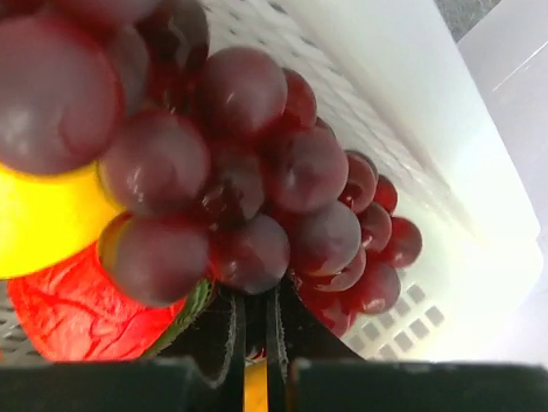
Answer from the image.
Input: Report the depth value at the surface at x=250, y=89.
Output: 3.9 in.
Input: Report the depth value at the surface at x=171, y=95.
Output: 4.0 in.
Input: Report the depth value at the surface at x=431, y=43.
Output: 3.4 in.
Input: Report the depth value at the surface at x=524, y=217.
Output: 6.2 in.
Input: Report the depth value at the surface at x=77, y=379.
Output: 1.3 in.
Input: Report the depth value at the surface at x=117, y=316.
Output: 6.0 in.
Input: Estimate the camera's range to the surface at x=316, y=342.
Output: 3.3 in.
